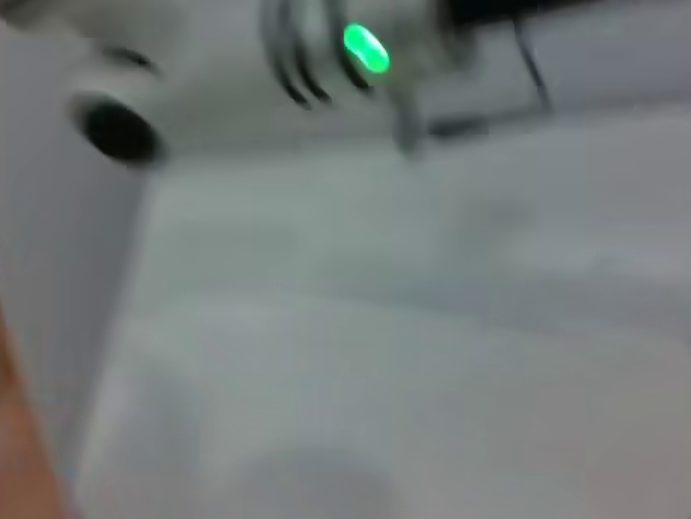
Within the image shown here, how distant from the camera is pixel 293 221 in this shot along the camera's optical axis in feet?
1.91

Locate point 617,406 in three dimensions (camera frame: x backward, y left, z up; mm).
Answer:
(-417, -121, -66)

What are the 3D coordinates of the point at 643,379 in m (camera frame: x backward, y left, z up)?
(-0.433, -0.138, -0.056)

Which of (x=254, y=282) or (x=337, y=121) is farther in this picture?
(x=337, y=121)

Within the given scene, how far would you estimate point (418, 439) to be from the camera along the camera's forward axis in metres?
0.41

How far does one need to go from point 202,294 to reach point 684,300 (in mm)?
258

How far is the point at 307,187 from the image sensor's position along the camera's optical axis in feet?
2.03

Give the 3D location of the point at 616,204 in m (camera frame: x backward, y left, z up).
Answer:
(-0.578, -0.168, 0.034)

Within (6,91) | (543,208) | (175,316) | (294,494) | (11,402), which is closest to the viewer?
(294,494)

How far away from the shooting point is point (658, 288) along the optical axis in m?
0.50

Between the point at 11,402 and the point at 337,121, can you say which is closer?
the point at 337,121

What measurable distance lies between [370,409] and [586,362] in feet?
0.35

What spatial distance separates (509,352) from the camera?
45.6 centimetres

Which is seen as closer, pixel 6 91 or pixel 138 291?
pixel 138 291

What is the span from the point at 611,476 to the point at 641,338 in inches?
3.98

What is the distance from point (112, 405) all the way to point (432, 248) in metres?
0.21

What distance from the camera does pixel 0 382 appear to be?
1.74m

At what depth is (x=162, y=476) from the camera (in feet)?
1.29

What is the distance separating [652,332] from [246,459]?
211 millimetres

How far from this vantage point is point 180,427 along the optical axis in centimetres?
42.0

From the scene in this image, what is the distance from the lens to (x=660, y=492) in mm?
369

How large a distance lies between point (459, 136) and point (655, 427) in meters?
0.32

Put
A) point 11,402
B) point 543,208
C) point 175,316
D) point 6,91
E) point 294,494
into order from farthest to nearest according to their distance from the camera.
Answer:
point 11,402
point 6,91
point 543,208
point 175,316
point 294,494
